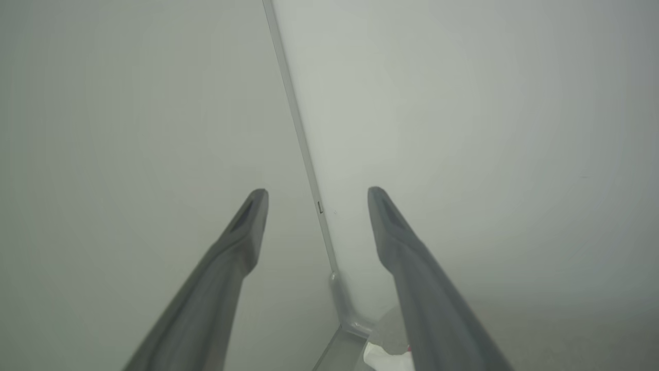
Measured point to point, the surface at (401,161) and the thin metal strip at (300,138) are 10 inches apart.
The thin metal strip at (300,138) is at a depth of 26 inches.
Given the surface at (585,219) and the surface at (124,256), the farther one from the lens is the surface at (585,219).
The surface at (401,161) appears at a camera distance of 22 inches.
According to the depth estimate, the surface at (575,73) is 14 inches from the camera.
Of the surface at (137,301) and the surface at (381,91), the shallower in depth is the surface at (137,301).
